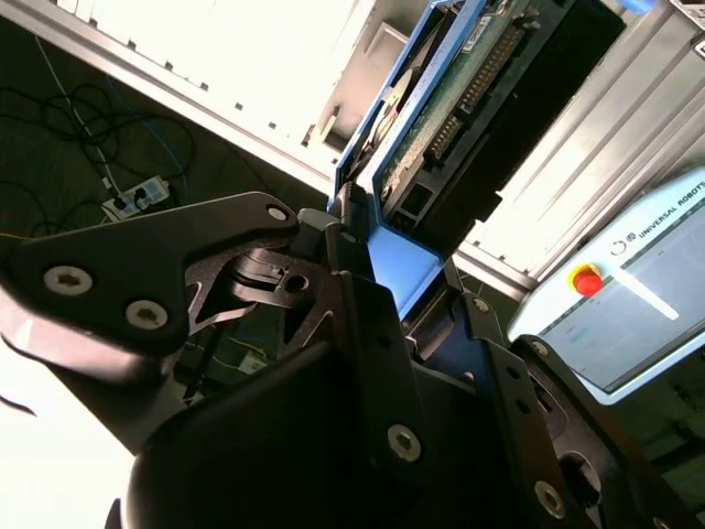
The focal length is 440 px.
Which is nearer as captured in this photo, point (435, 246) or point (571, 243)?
point (435, 246)

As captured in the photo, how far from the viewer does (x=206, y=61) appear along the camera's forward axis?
44.4 centimetres

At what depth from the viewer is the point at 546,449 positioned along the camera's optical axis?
3.22 inches

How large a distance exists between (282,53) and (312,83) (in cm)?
4.1

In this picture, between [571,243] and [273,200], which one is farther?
[571,243]

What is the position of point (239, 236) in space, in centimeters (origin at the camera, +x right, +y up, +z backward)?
(-2.4, 0.6, -9.6)

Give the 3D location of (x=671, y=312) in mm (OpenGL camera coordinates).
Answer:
(399, -62, -536)

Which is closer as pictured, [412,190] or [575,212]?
[412,190]

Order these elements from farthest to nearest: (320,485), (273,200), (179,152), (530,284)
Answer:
(179,152) > (530,284) > (273,200) > (320,485)

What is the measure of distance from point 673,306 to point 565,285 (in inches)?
5.64

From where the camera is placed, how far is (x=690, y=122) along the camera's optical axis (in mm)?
459

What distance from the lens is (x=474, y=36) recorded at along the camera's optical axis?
133mm

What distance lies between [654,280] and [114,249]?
1.962 feet

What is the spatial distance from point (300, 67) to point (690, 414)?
2.22 m

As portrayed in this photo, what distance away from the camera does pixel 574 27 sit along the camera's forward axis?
10.6cm

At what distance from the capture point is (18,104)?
1.28 metres

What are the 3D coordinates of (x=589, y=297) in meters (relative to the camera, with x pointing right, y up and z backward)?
(0.292, -0.042, -0.529)

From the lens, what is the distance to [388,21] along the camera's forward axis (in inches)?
16.39

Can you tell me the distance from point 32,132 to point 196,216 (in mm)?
1595

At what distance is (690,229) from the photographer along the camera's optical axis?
483 millimetres

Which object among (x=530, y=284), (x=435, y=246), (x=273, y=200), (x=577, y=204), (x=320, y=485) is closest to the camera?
(x=320, y=485)

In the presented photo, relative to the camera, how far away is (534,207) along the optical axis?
0.51m

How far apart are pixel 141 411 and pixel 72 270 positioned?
0.082 ft
